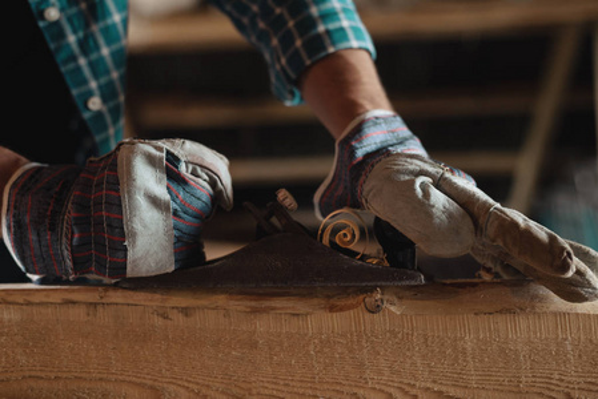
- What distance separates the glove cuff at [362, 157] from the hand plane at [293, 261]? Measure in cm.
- 14.1 centimeters
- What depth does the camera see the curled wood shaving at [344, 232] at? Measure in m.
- 0.808 meters
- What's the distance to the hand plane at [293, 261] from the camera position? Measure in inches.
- 30.5 inches
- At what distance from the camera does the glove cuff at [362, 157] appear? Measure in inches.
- 32.8 inches
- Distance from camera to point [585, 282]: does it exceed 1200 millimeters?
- No
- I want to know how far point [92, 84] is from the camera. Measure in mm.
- 1048 millimeters
